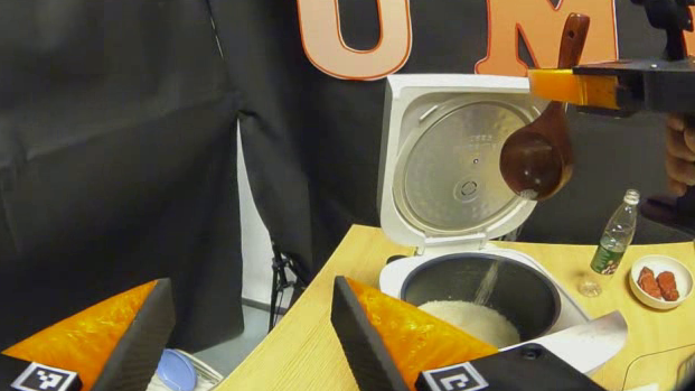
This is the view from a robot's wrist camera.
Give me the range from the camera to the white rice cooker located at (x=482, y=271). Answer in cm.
50.0 centimetres
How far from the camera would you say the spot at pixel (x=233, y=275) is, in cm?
115.7 centimetres
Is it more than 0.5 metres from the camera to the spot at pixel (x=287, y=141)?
Yes
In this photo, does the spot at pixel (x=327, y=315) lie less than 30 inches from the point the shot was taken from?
Yes
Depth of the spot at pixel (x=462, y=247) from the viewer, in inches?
20.6 inches
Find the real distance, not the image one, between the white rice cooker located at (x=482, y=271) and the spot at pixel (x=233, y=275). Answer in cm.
89.5 centimetres
